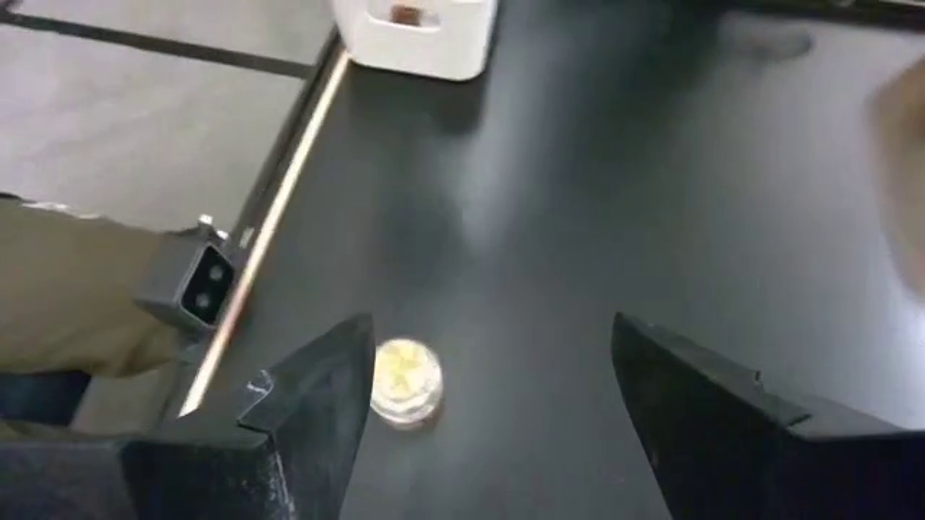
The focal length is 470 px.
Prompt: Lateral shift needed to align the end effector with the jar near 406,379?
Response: Left by 3.6 cm.

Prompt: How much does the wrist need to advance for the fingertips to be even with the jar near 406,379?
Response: 10.0 cm.

